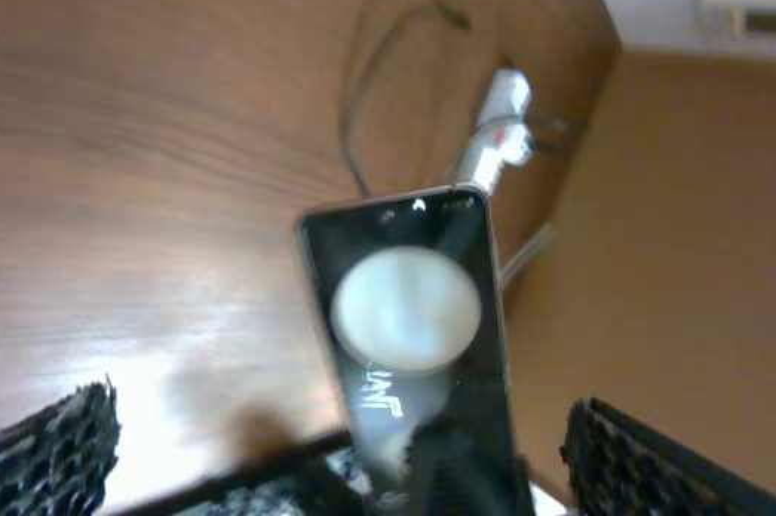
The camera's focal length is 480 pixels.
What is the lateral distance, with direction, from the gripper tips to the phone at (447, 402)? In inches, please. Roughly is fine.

Right 2 in

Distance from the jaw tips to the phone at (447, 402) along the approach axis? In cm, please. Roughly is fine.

Approx. 10 cm

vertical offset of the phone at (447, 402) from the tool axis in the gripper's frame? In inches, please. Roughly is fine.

Down 3 in

